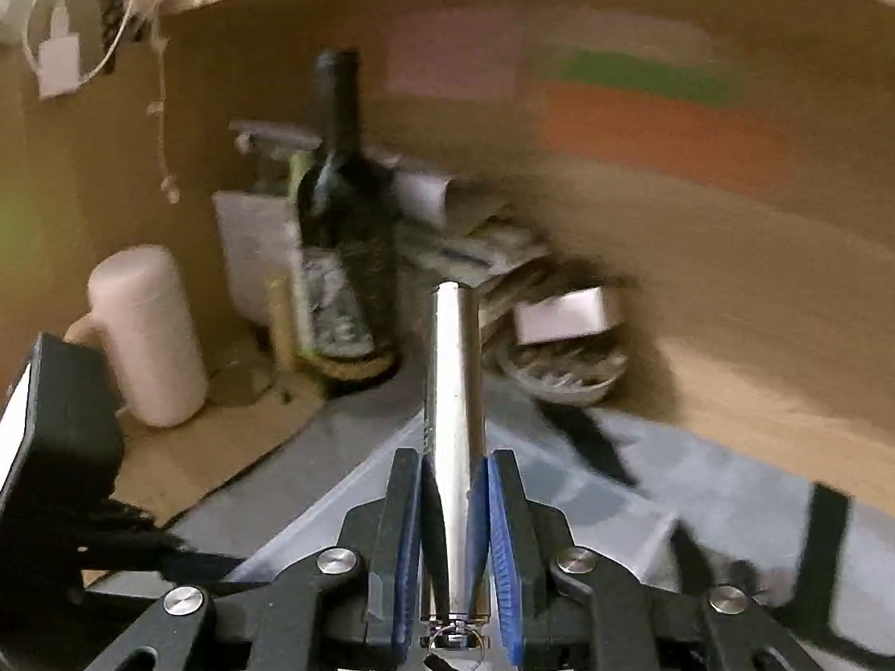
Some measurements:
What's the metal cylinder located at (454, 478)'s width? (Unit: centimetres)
1.4 centimetres.

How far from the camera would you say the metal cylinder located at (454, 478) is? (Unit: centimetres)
11.0 centimetres.

